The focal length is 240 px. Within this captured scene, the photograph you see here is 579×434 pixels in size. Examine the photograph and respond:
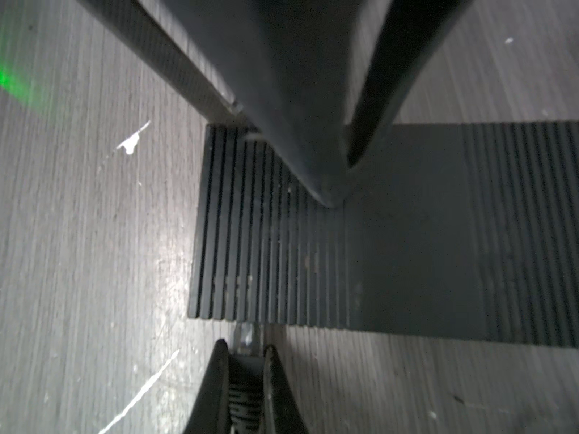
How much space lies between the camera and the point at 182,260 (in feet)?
0.343

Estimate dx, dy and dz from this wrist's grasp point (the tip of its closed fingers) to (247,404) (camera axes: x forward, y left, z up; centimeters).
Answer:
(-1.1, 0.0, -0.9)

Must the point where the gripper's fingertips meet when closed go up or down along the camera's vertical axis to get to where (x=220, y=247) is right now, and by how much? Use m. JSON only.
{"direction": "up", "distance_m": 0.042}

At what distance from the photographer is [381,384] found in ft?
0.320

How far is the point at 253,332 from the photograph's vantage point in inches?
3.80

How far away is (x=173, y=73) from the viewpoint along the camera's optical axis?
0.243 ft

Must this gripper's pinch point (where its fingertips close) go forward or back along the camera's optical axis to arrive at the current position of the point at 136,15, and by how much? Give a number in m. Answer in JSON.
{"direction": "back", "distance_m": 0.033}

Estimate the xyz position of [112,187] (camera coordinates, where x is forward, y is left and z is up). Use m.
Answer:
(0.111, 0.089, 0.014)

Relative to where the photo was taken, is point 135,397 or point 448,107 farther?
point 448,107

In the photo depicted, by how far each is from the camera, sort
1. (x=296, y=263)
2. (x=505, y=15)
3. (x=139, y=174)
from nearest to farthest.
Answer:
1. (x=296, y=263)
2. (x=139, y=174)
3. (x=505, y=15)

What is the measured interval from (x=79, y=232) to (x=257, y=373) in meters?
0.104

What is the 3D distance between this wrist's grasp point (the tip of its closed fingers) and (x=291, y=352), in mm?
16

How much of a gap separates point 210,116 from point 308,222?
0.174ft

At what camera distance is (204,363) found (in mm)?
96

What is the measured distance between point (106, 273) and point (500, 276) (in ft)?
0.495

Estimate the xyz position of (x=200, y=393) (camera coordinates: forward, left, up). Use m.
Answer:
(0.066, 0.026, -0.047)

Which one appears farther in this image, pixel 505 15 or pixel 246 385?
pixel 505 15

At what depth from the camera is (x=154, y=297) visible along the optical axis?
101 mm

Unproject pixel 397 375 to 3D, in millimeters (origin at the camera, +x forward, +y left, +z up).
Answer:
(99, -40, -56)

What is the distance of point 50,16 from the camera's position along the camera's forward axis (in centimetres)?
13.2

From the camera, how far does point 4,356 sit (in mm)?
93

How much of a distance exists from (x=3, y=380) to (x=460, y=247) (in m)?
0.193

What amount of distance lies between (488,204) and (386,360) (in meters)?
0.064

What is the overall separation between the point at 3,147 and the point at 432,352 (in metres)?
0.229

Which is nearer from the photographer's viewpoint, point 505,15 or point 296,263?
point 296,263

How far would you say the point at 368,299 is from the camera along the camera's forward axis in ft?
0.261

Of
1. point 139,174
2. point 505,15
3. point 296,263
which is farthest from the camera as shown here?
point 505,15
